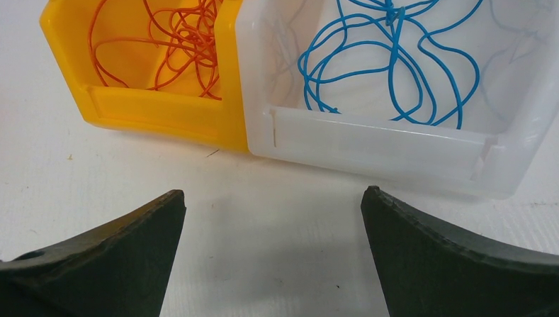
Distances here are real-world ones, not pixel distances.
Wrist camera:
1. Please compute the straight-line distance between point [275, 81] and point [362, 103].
0.057m
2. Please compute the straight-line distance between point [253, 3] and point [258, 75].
0.029m
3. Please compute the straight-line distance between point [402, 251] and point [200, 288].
0.122m
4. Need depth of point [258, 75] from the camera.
0.135m
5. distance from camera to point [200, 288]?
0.176m
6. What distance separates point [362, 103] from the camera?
0.181m
